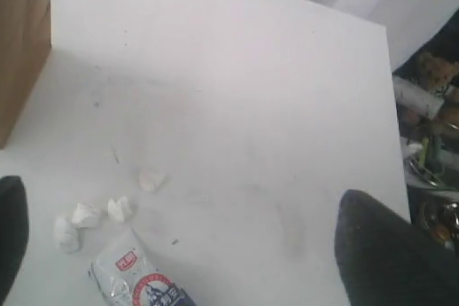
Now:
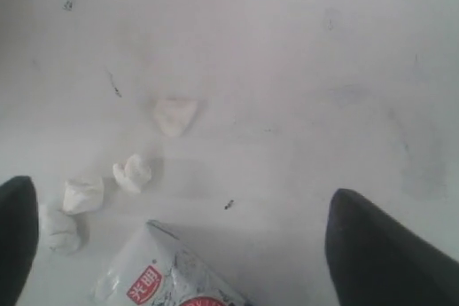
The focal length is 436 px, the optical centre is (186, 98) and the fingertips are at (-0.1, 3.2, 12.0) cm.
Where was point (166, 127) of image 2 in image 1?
[144, 184]
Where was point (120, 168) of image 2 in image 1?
[114, 202]
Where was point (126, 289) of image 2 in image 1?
[115, 261]
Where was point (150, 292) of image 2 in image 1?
[129, 265]
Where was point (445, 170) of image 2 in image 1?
[305, 244]
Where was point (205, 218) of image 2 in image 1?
[159, 247]
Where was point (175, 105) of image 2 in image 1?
[153, 172]
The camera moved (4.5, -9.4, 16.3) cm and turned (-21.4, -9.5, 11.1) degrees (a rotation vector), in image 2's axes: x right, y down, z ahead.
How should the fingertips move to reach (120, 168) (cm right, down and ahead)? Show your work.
Match in image 1: (114, 202)
Lens distortion: small
Without the rotation = (114, 202) rotated by (21.4, 9.5, -11.1) degrees = (193, 42)
Parallax in y = 42 - 168 = -126 px
Pixels from centre = 42 - 98 = -56 px
Depth = (focal length * move down - pixels from centre * move ahead) / parallax = (436 * (-9.4) - (-56) * 16.3) / (-126) = (-4098.4 - (-912.8)) / (-126) = -3185.6 / (-126) = 25.3 cm
Right of the camera = (x - centre x) * depth / focal length = (120 - 186) * 25.3 / 436 = -3.8 cm
Down from the camera = (y - centre y) * depth / focal length = (168 - 98) * 25.3 / 436 = 4.1 cm
From the fingertips = (right, down, depth) - fingertips = (-3.8, 4.1, 25.3) - (-0.1, 3.2, 12.0) = (-3.7, 0.9, 13.3) cm
Between the fingers? no
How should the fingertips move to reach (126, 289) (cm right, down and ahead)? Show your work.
Match in image 1: (115, 261)
Lens distortion: small
Without the rotation = (115, 261) rotated by (21.4, 9.5, -11.1) degrees = (206, 94)
Parallax in y = 94 - 289 = -195 px
Pixels from centre = 94 - 98 = -4 px
Depth = (focal length * move down - pixels from centre * move ahead) / parallax = (436 * (-9.4) - (-4) * 16.3) / (-195) = (-4098.4 - (-65.2)) / (-195) = -4033.2 / (-195) = 20.7 cm
Right of the camera = (x - centre x) * depth / focal length = (126 - 186) * 20.7 / 436 = -2.8 cm
Down from the camera = (y - centre y) * depth / focal length = (289 - 98) * 20.7 / 436 = 9.1 cm
From the fingertips = (right, down, depth) - fingertips = (-2.8, 9.1, 20.7) - (-0.1, 3.2, 12.0) = (-2.7, 5.9, 8.7) cm
Between the fingers? no
